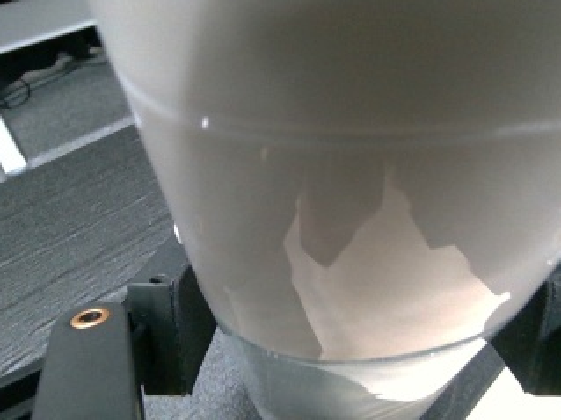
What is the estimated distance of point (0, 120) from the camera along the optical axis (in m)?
1.610

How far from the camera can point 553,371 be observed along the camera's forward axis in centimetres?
7.4

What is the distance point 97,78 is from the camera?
1834 millimetres

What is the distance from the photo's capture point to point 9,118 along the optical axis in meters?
1.659

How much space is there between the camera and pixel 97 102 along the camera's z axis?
171.1 cm

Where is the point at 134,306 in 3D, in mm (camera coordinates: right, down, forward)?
(-28, 19, 77)

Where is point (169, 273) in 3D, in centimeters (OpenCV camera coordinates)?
(-2.2, 1.3, 7.9)

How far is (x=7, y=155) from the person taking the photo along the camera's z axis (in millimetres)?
1449

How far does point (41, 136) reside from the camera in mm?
1577

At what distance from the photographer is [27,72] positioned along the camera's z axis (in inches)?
73.11

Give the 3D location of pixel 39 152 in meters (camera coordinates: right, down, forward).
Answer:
(-0.910, -0.221, 1.514)

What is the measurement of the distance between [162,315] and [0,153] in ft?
5.635

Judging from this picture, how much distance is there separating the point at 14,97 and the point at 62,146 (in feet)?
1.560

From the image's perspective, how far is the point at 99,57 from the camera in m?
1.957
